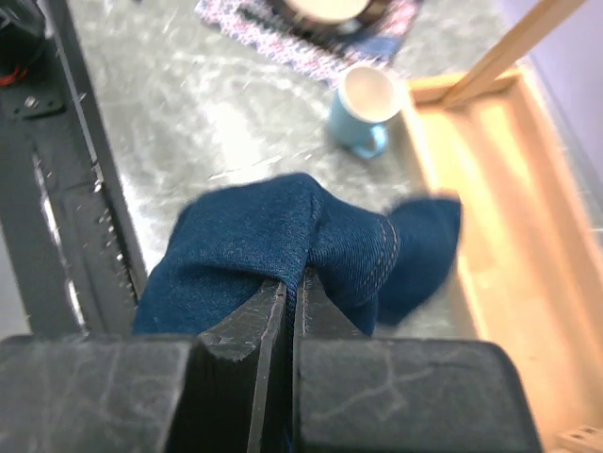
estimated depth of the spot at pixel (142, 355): 0.033 m
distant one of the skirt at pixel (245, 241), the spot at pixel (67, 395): the skirt at pixel (245, 241)
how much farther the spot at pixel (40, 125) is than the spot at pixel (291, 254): 0.352 m
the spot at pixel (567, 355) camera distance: 0.542 m
